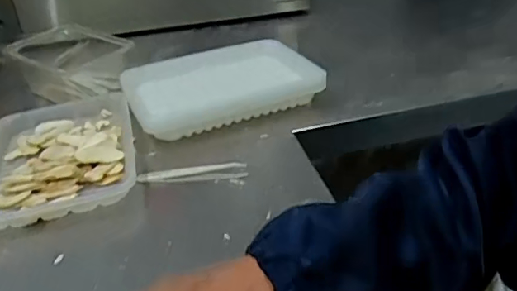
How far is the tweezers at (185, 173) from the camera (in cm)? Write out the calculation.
Opposite edges: (136, 179), (246, 172)
Real size across the line of sight ~ 11.4 cm
Size in pixels = sqrt((246 - 136)**2 + (179 - 172)**2) = 110 px
Focal length ~ 500 px
Depth = focal length * real size / size in pixels = 500 * 11.4 / 110 = 51.8 cm
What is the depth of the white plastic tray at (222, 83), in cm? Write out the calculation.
Opposite edges: (135, 117), (322, 68)
Real size across the line of sight ~ 25.7 cm
Size in pixels = sqrt((322 - 135)**2 + (117 - 68)**2) = 193 px
Depth = focal length * real size / size in pixels = 500 * 25.7 / 193 = 66.6 cm
